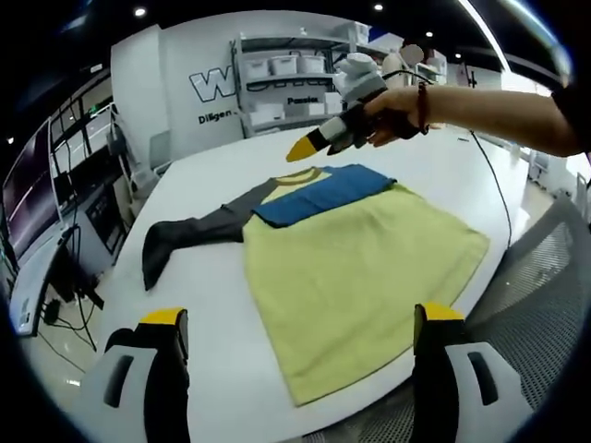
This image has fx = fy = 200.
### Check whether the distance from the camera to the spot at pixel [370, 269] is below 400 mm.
yes

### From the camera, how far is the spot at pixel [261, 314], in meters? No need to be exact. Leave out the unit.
0.19

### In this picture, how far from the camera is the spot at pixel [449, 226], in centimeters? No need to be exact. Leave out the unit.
27

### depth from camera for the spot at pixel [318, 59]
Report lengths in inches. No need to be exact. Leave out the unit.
70

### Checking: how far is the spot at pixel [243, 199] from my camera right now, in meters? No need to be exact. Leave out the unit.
0.40

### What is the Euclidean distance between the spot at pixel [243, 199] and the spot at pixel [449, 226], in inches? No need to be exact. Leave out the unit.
16

